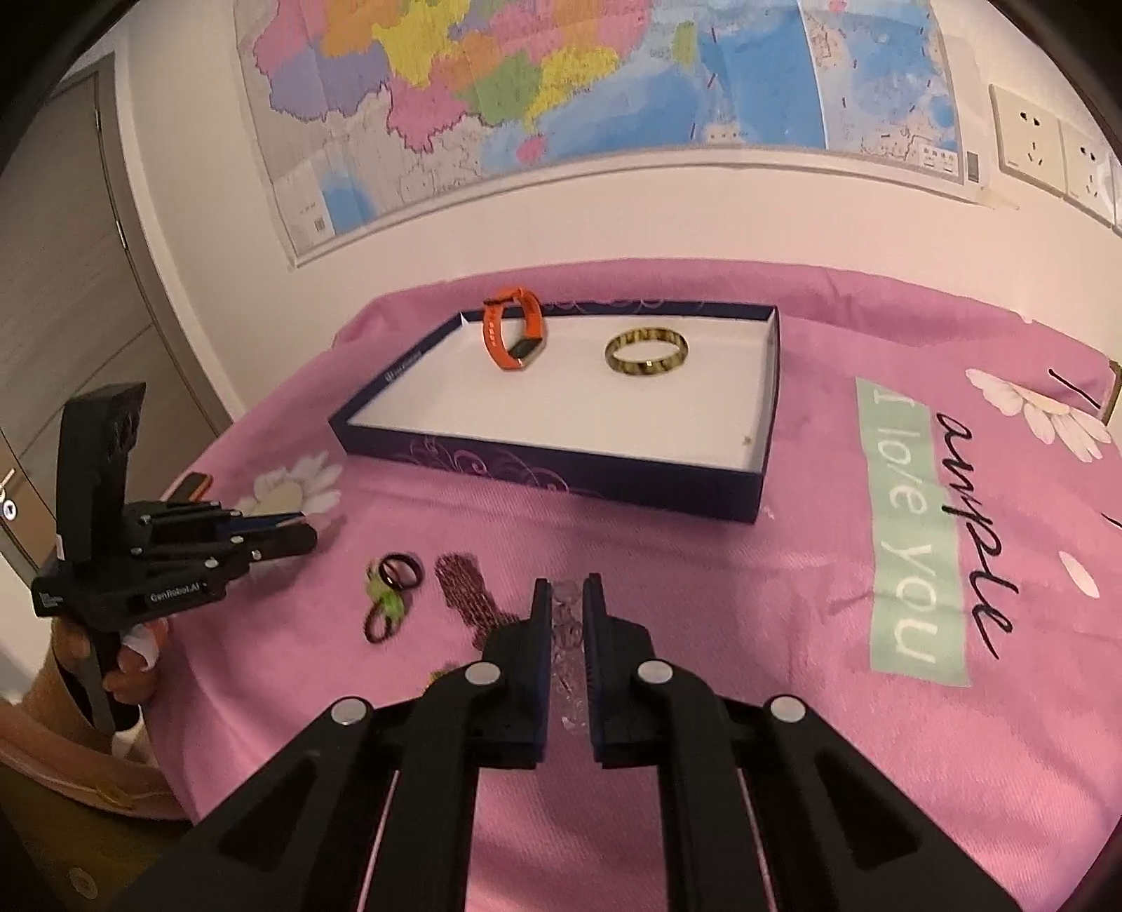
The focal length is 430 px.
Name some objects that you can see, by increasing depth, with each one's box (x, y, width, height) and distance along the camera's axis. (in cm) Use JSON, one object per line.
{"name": "brown braided cord", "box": [435, 554, 85, 97], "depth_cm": 18.8}
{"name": "black hair tie", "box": [377, 553, 47, 40], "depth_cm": 19.6}
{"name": "shallow white box", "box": [331, 302, 449, 220], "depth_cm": 23.3}
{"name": "green patterned bangle", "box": [604, 327, 85, 49], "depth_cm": 28.3}
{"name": "orange smartwatch", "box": [482, 287, 63, 84], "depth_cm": 33.3}

